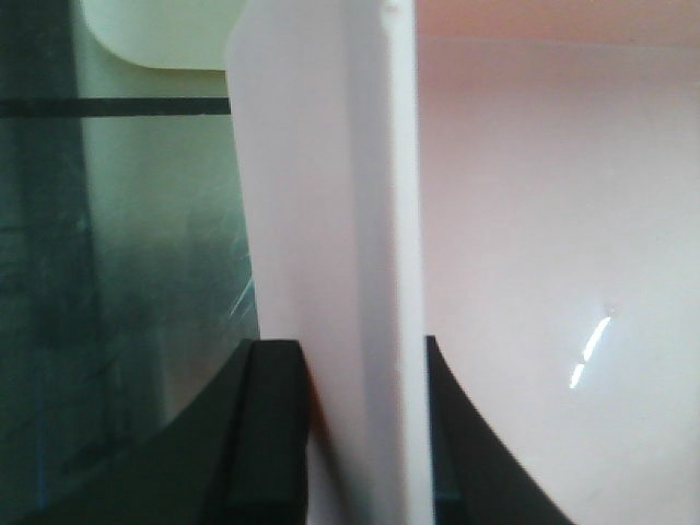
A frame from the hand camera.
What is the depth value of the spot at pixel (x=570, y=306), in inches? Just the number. 8.6
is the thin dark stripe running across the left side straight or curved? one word Straight
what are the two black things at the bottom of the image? the gripper's fingers
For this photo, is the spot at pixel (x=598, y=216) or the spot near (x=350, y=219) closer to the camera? spot near (x=350, y=219)
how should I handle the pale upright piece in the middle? Keep a finger on each side of it and close gently so it doesn't bend or slip.
